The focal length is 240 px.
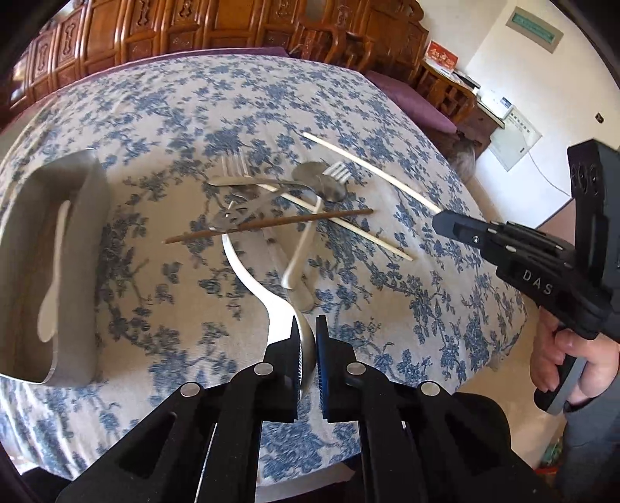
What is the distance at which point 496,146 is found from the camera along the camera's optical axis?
1176 millimetres

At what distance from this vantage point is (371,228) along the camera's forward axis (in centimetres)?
24.7

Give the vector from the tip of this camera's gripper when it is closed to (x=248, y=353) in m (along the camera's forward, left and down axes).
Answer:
(0.028, 0.044, 0.030)

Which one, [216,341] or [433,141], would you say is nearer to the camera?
[216,341]

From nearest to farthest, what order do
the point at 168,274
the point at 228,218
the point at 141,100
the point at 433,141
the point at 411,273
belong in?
the point at 168,274 → the point at 228,218 → the point at 411,273 → the point at 141,100 → the point at 433,141

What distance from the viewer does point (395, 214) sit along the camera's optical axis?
26.9cm

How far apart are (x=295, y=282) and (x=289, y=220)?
6.0 centimetres

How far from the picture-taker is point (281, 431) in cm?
13.8

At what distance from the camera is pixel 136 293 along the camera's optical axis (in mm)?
151

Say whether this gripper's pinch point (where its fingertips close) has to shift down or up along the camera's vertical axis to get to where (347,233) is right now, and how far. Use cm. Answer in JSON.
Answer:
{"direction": "up", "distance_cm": 6.4}

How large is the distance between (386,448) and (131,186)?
11.11 inches

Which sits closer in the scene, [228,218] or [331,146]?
[228,218]

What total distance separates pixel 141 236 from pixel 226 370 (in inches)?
5.32

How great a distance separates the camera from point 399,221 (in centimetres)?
26.5

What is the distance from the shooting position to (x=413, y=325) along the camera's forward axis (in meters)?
0.207

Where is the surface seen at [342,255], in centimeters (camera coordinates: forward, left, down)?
(22.0, -3.1, -0.8)

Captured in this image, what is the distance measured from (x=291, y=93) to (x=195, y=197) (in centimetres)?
30.2

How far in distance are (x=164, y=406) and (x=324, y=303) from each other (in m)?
0.150

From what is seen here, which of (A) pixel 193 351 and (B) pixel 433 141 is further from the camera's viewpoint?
(B) pixel 433 141

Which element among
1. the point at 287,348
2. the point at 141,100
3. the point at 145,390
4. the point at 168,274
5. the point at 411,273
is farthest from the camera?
the point at 141,100

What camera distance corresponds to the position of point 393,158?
333 mm

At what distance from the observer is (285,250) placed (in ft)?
0.672

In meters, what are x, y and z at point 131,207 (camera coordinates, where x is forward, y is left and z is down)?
(0.179, 0.173, -0.054)

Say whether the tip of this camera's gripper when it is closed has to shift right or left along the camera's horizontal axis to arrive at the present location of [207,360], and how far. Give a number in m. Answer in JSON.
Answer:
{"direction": "left", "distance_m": 0.072}

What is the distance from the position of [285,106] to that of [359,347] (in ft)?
1.186

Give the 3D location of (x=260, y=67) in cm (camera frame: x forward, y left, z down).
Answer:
(40.4, 11.3, -45.5)

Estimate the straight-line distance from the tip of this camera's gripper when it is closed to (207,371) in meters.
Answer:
0.084
